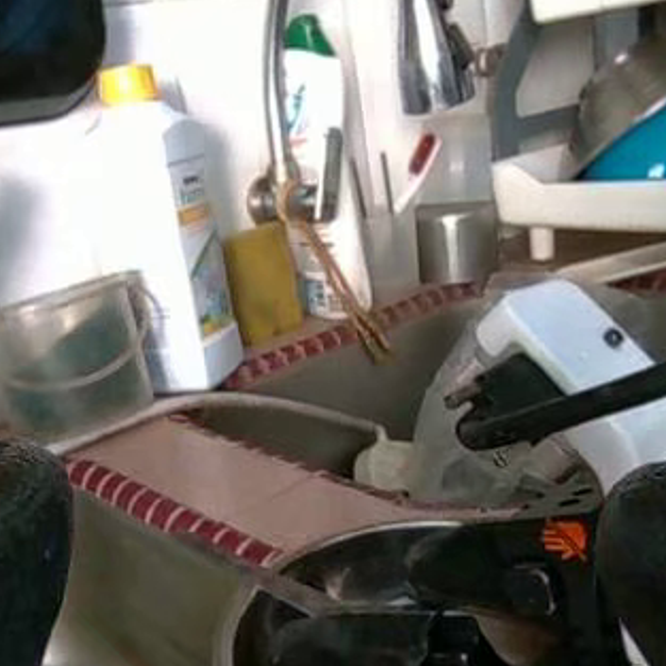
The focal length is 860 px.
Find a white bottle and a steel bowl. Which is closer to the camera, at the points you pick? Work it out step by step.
White bottle: pixel (152, 207), depth ≈ 58.7 cm
Steel bowl: pixel (662, 69), depth ≈ 77.2 cm
Comparison: 58.7 < 77.2
Answer: white bottle
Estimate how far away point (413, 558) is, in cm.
28.2
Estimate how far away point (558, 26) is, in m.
0.840
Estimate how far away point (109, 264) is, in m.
0.617
